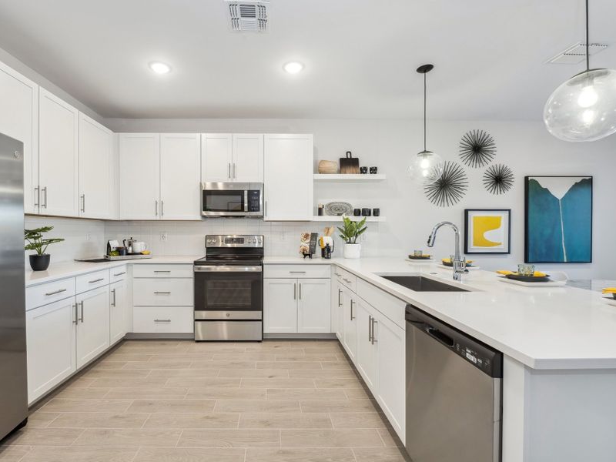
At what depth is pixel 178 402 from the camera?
7.17 feet

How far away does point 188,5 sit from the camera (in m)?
1.89

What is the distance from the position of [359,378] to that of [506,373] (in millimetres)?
1849

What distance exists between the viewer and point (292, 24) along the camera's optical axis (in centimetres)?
207

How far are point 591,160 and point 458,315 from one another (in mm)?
4451

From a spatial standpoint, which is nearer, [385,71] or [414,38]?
[414,38]

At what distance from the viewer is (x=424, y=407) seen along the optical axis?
1389mm

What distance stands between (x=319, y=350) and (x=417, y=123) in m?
3.02

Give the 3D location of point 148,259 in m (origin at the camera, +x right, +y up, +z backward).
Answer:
(-1.80, -0.32, -3.48)

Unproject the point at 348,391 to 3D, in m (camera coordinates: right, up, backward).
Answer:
(0.30, -1.21, -2.39)

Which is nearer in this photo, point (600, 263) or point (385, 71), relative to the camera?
point (385, 71)

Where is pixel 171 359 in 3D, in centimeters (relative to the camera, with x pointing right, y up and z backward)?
(-129, -121, -290)

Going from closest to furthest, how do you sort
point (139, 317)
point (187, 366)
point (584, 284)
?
point (584, 284)
point (187, 366)
point (139, 317)

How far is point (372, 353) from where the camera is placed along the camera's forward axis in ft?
7.06

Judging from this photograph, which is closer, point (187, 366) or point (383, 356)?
point (383, 356)

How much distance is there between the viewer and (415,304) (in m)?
1.50

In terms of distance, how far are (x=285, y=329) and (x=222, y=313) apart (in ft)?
2.31

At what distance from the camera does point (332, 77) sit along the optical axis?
9.29 ft

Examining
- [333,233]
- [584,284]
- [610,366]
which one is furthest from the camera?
[333,233]

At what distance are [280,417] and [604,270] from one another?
4.56 metres

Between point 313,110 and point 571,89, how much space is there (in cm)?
253

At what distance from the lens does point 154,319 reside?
3.35m

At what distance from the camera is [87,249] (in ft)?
11.3
